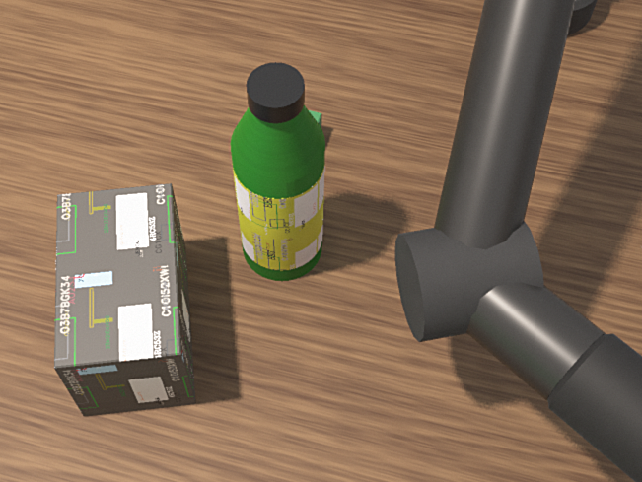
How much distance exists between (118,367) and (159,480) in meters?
0.08

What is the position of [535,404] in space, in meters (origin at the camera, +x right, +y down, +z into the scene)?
(0.130, 0.099, 0.568)

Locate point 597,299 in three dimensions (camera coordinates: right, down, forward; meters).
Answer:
(0.178, 0.038, 0.605)

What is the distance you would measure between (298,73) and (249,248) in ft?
0.47

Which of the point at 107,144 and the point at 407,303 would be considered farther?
the point at 107,144

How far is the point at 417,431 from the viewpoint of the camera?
0.56 m

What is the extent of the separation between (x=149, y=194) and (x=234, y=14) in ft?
0.77

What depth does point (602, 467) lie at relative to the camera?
0.55 meters

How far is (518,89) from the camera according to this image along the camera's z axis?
44.9cm

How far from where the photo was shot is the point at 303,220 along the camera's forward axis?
0.55 m

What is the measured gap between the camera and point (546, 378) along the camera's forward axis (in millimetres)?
442

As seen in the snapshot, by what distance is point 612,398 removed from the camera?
425 mm

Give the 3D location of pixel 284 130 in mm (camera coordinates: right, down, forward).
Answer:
(-19, -58, 489)

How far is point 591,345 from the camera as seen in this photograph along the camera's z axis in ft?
1.44

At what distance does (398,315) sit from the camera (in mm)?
596

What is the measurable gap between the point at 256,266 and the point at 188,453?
127mm

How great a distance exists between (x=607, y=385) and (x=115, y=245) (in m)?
0.28

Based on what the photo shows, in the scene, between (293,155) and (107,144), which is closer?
(293,155)

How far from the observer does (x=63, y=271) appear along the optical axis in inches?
20.52

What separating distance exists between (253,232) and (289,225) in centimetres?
2.7
